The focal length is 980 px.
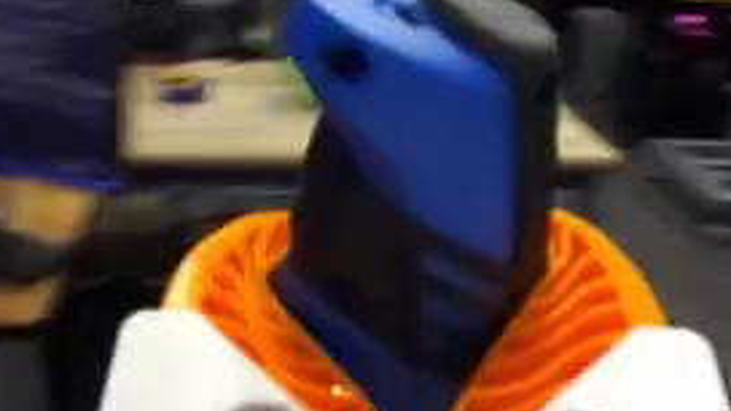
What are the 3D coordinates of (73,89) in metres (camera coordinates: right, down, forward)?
(-0.444, -0.177, 1.502)

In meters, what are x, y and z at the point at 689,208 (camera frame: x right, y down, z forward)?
(1.398, 0.010, 4.222)

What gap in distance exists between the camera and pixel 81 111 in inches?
59.50

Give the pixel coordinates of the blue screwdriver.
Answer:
(401,55)

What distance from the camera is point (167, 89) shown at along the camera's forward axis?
2617mm

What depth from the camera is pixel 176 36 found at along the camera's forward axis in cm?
305.6

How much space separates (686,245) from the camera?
3.825 meters

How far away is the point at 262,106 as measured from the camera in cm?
265.1

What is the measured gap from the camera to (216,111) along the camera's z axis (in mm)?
2570

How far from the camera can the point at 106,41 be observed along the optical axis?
1465 millimetres

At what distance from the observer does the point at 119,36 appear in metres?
1.457
